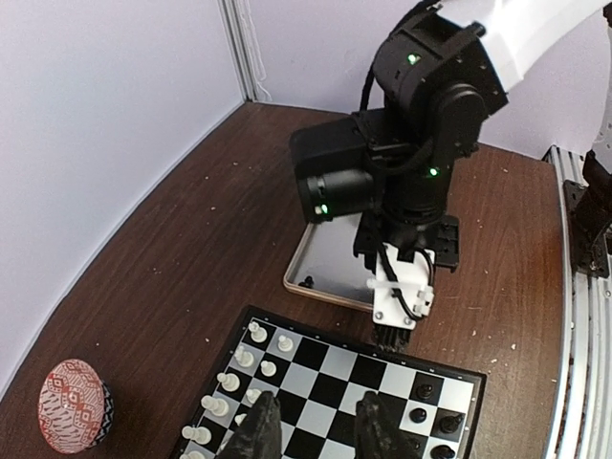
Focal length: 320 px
between the point at [501, 417] and the point at [513, 48] which is further from camera
Answer: Farther: the point at [501, 417]
Tell me by how much the point at [160, 199] is farther from the camera than the point at [469, 43].
Answer: Around 404 millimetres deeper.
The point at [274, 151] — depth?
Answer: Looks like 584 millimetres.
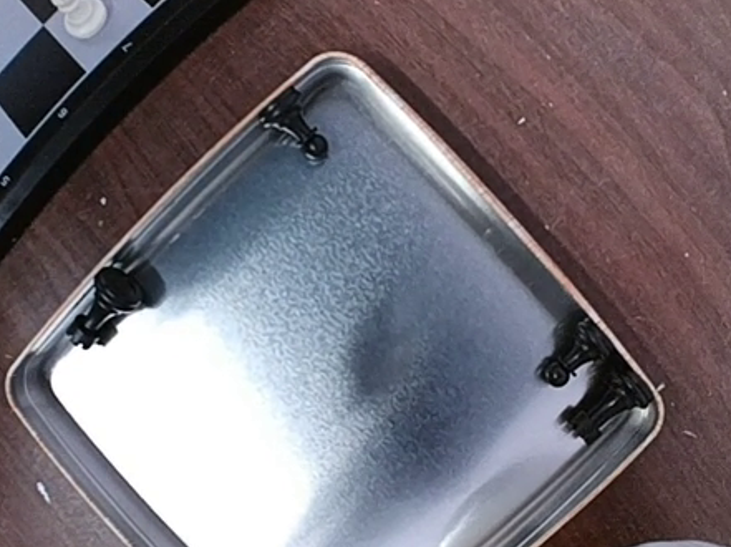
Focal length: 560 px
The point at [141, 113] — depth?
Answer: Looks like 186 millimetres.
